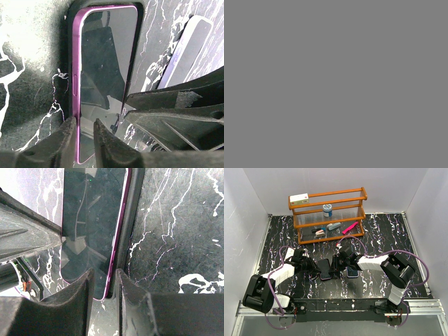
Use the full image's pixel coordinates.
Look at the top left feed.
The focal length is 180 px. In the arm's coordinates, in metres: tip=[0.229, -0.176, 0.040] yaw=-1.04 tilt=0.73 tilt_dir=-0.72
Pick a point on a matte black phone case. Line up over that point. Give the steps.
Matte black phone case: at (70, 49)
Going straight down, the gripper lands at: (69, 108)
Error right in the picture ≈ 0.003 m
Error up in the picture ≈ 0.056 m
Picture right, in the arm's axes = (cos(yaw), sin(yaw)) = (cos(-1.04), sin(-1.04)) = (0.506, -0.862)
Picture up, in the arm's axes = (-sin(yaw), cos(yaw)) = (0.862, 0.506)
Move = error right × picture right + error up × picture up = 0.003 × (0.506, -0.862) + 0.056 × (0.862, 0.506) = (0.050, 0.026) m
Goal = tip + move = (0.229, -0.176) + (0.050, 0.026) = (0.279, -0.150) m
Length of the move = √(0.050² + 0.026²) = 0.056 m
Lined up before moving (within 0.02 m)? 0.056 ≥ 0.02, so no
